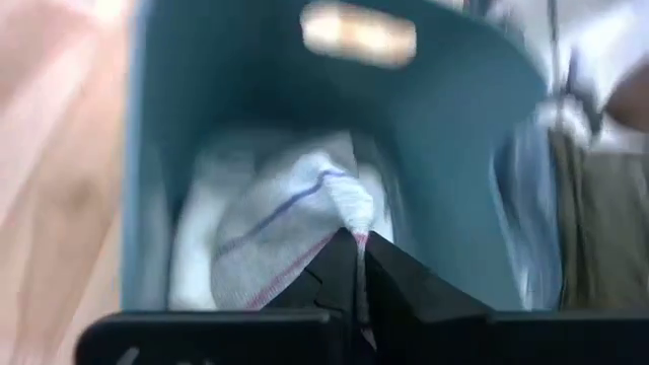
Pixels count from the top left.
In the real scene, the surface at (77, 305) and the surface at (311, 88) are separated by 7 inches, point to point.
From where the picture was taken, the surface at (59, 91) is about 7 inches away.
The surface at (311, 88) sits 8 inches from the camera.
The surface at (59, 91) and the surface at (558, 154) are 24 inches apart.
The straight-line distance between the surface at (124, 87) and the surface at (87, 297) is 5 inches.
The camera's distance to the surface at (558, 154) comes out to 20 inches.
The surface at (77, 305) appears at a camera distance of 7 inches.
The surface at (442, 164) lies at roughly 9 inches from the camera.
